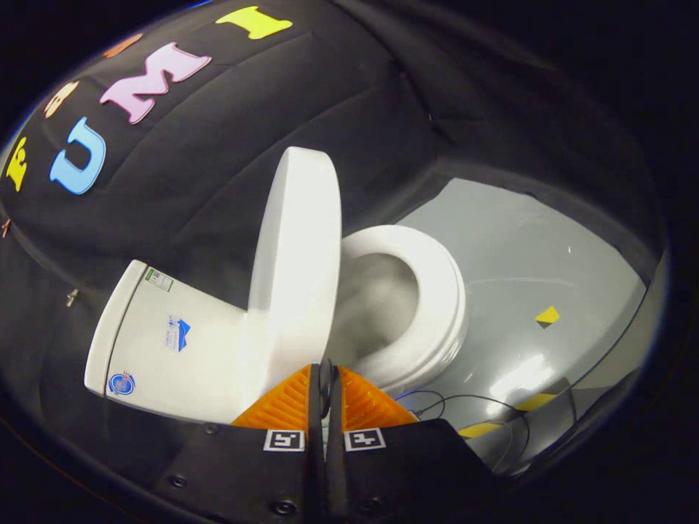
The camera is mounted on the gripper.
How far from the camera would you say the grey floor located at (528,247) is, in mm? 614 millimeters
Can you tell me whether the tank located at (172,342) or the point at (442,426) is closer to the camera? The point at (442,426)
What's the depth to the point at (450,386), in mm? 536 millimeters
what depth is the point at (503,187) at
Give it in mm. 764 millimeters
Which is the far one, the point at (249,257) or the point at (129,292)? The point at (249,257)
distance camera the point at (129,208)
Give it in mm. 556 millimeters
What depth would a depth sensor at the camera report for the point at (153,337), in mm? 291 millimeters
